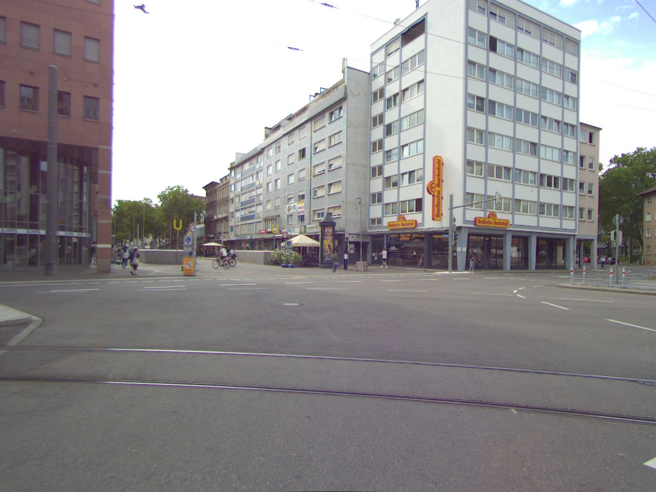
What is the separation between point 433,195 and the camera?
36.4m

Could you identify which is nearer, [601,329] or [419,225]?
[601,329]

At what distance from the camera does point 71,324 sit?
7397 mm

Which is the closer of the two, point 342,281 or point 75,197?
point 342,281

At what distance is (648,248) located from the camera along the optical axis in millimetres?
70897

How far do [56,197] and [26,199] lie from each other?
1792 mm

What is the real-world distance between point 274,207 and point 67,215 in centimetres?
3936

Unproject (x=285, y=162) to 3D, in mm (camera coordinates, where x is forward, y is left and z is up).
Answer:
(60662, 6402, 12019)

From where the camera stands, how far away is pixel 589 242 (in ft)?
151

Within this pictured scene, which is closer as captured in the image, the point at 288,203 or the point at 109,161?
the point at 109,161

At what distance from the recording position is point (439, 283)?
17.1 m

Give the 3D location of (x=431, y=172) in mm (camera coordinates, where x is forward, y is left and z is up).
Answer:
(36319, -9389, 6364)

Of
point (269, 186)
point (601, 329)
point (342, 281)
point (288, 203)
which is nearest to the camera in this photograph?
point (601, 329)

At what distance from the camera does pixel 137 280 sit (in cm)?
1632

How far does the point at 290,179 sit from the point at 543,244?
35.1 meters

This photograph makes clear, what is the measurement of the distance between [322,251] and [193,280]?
23.3 metres

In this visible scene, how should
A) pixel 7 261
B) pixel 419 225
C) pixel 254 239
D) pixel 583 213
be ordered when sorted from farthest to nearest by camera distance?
pixel 254 239, pixel 583 213, pixel 419 225, pixel 7 261

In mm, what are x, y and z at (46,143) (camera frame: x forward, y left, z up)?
(20311, 13964, 4876)

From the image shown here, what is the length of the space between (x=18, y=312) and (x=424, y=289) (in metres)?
10.8

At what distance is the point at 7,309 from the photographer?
829cm

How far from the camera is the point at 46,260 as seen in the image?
20353 millimetres

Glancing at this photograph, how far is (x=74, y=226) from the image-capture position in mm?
26257

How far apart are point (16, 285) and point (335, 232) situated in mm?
35007
